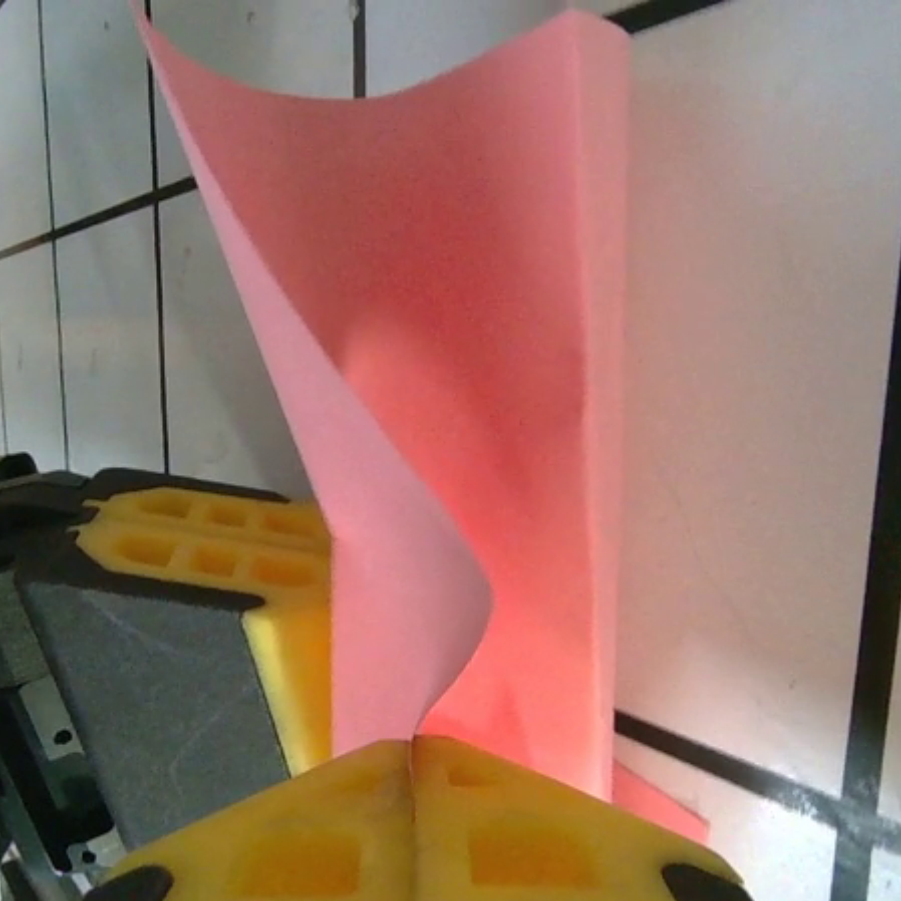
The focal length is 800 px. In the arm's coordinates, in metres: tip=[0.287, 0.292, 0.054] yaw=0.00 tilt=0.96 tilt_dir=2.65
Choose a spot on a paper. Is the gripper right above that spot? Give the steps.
Paper: at (422, 239)
Going straight down, the gripper lands at: (614, 708)
Error right in the picture ≈ -0.023 m
Error up in the picture ≈ 0.070 m
Picture right, in the arm's axes = (cos(yaw), sin(yaw)) = (cos(0.00), sin(0.00)) = (1.000, 0.000)
Picture up, in the arm's axes = (-sin(yaw), cos(yaw)) = (0.000, 1.000)
Move = error right · picture right + error up · picture up = -0.023 · (1.000, 0.000) + 0.070 · (0.000, 1.000) = (-0.023, 0.070) m
Target = tip + move = (0.287, 0.292) + (-0.023, 0.070) = (0.264, 0.362) m
Distance to move = √((-0.023)² + 0.070²) = 0.074 m
Lined up (within 0.02 m)? 0.074 ≥ 0.02, so no
